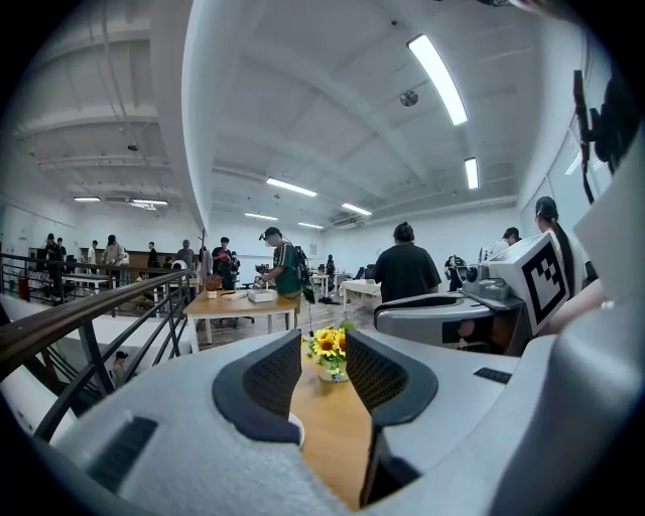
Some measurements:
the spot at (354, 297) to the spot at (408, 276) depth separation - 10.8 ft
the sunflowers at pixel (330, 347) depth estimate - 1.4 ft
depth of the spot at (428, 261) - 3.8 ft
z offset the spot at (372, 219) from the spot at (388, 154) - 7.9 ft
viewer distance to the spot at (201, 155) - 5.1 ft
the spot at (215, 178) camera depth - 10.2 ft
